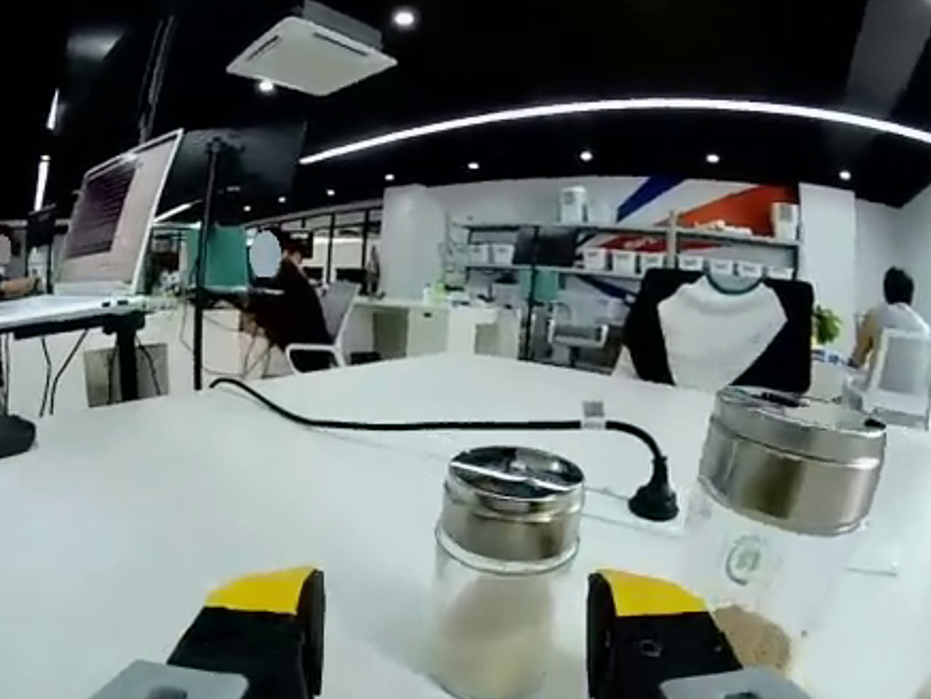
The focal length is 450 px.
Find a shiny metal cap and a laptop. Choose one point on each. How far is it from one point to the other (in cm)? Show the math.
Shiny metal cap: pixel (514, 499), depth ≈ 12.1 cm
Laptop: pixel (122, 190), depth ≈ 49.8 cm
Gap across the image ≈ 60.3 cm
Depth gap = 49.8 − 12.1 = 37.7 cm
Straight-line distance = √(gap across the image² + depth gap²) = √(60.3² + 37.7²) = 71.1 cm
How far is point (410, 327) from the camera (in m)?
3.50
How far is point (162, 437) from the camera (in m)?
0.36
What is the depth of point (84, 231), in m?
0.53
